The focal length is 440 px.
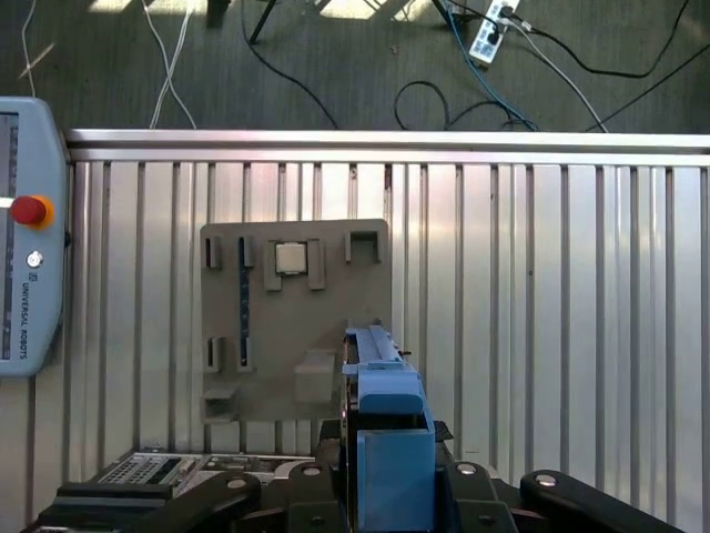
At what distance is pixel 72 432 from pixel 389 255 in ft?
1.339

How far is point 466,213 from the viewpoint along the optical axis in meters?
0.497

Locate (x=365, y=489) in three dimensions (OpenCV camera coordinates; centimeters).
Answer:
(0.3, 5.7, 11.4)

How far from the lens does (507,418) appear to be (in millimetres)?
491

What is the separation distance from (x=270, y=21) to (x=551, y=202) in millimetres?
1206

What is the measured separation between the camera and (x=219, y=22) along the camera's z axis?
135.7 centimetres

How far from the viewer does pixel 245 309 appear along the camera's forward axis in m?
0.472

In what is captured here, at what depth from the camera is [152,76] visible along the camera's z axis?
1357 mm

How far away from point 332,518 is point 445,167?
0.457 metres

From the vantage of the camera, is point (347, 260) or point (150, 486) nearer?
point (150, 486)

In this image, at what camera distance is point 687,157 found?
0.497 meters

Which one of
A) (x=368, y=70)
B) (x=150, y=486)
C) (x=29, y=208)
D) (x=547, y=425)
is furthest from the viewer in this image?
(x=368, y=70)

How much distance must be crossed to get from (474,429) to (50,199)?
0.522 m

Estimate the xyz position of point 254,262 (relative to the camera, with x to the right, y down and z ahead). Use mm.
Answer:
(-107, -10, 483)

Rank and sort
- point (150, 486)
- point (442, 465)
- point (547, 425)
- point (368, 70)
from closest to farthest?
point (442, 465), point (150, 486), point (547, 425), point (368, 70)

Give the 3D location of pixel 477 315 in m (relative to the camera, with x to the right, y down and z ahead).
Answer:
(0.141, 0.050, 0.494)

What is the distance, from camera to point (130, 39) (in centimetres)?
136.0

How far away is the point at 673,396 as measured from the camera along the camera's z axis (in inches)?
19.36

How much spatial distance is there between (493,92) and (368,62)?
394 mm

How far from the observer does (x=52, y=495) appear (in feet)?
1.600

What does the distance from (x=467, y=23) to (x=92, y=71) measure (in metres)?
1.171

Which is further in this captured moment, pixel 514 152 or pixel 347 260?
pixel 514 152
